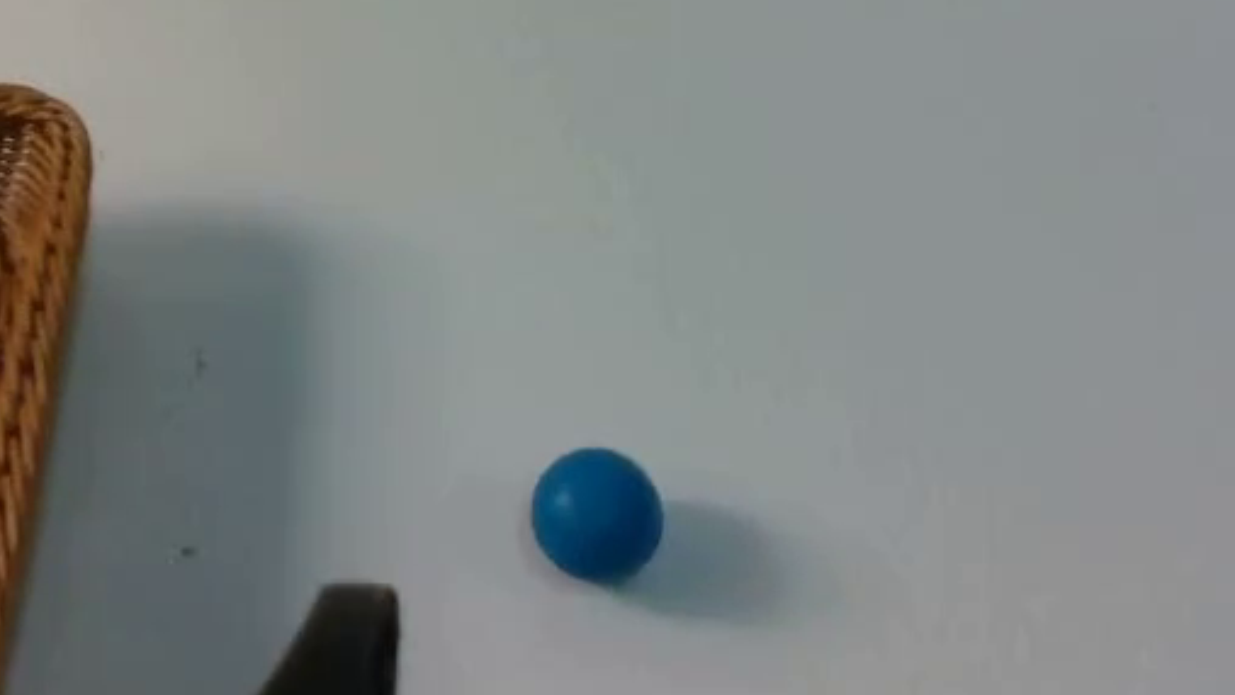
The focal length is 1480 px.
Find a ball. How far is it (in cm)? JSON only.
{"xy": [596, 511], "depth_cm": 46.4}
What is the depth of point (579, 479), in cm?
47.0
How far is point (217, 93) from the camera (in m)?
0.645
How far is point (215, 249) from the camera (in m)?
0.586
